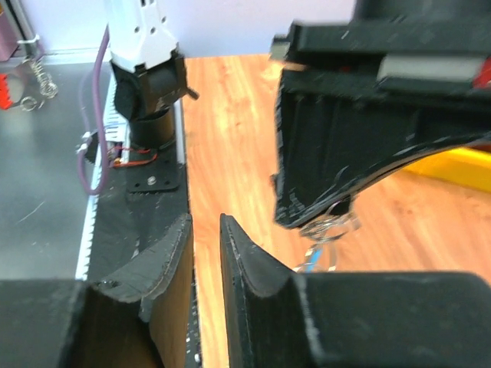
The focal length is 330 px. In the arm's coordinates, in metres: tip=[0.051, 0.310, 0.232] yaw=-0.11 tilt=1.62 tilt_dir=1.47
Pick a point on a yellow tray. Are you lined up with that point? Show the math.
Yellow tray: at (486, 172)
Going straight down, the gripper lands at: (202, 357)
Error right in the picture ≈ 0.356 m
Error up in the picture ≈ 0.202 m
Picture right, in the arm's axes = (cos(yaw), sin(yaw)) = (cos(-0.11), sin(-0.11)) = (0.994, -0.110)
Picture up, in the arm's axes = (-sin(yaw), cos(yaw)) = (0.110, 0.994)
Move = error right * picture right + error up * picture up = 0.356 * (0.994, -0.110) + 0.202 * (0.110, 0.994) = (0.376, 0.162) m
Target = tip + move = (0.051, 0.310) + (0.376, 0.162) = (0.427, 0.472) m
Distance to move = sqrt(0.376^2 + 0.162^2) = 0.409 m
Lined up (within 0.02 m)? 0.409 >= 0.02, so no
